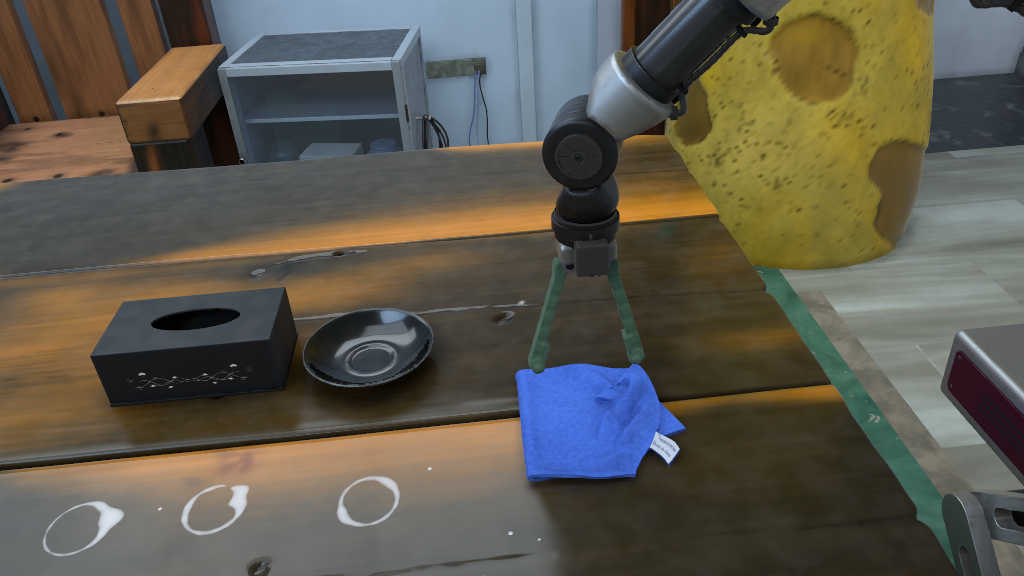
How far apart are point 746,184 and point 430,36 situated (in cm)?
141.4

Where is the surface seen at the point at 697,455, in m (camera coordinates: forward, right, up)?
(0.904, 0.213, -0.192)

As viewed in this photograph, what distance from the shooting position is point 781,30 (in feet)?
7.704

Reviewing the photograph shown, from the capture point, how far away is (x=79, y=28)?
9.270 feet

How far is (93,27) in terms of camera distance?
282.8cm

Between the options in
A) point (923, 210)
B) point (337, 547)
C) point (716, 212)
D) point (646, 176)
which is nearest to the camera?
point (337, 547)

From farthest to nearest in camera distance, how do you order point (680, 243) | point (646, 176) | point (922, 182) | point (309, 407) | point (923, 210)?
point (922, 182)
point (923, 210)
point (646, 176)
point (680, 243)
point (309, 407)

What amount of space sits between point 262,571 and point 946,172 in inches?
126.48

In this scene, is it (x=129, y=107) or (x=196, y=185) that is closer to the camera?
(x=196, y=185)

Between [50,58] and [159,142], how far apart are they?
85.7 cm

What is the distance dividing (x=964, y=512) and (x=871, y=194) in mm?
1816

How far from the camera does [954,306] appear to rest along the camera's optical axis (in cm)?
241.0

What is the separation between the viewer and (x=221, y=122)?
117.61 inches

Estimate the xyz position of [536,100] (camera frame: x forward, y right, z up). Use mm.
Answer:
(3332, 104, 794)

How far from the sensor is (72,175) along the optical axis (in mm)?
2520

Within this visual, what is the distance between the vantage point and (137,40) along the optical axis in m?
2.864

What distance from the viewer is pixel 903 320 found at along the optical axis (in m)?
2.365

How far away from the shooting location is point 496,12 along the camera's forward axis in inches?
123.09

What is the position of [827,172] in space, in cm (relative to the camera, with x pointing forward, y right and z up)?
(245.2, 98.3, 36.0)

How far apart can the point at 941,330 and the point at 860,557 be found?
1.797 meters

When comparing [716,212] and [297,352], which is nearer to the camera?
[297,352]

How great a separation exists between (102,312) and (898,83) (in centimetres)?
223.9

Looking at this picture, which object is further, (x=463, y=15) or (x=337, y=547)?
(x=463, y=15)
